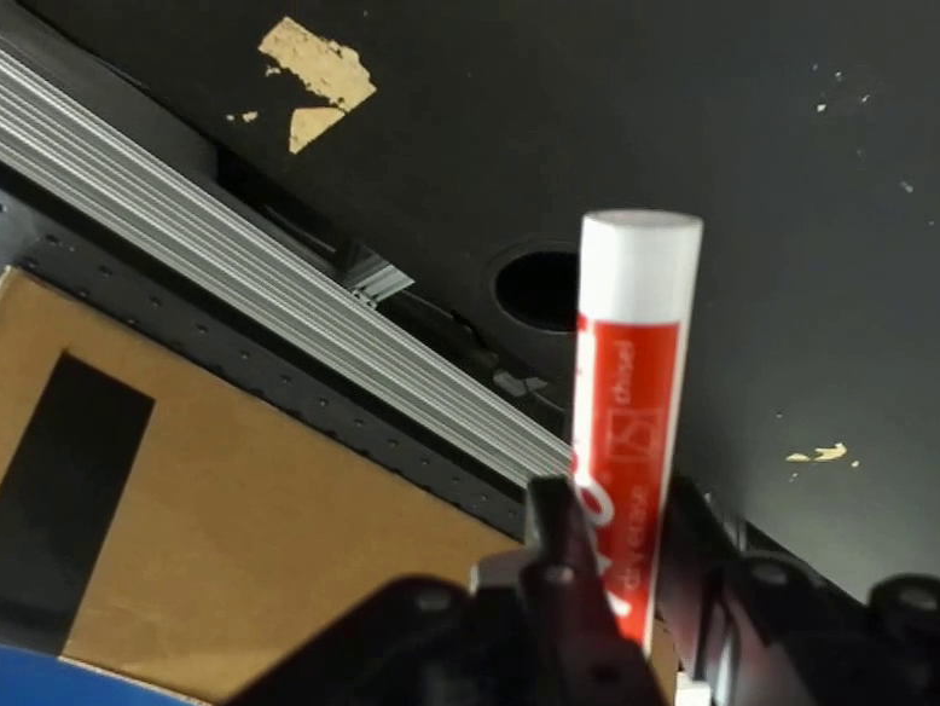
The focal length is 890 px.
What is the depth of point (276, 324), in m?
0.46
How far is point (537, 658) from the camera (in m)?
0.11
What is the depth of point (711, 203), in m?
0.44
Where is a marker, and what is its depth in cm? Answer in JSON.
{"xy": [631, 399], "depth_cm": 14.1}
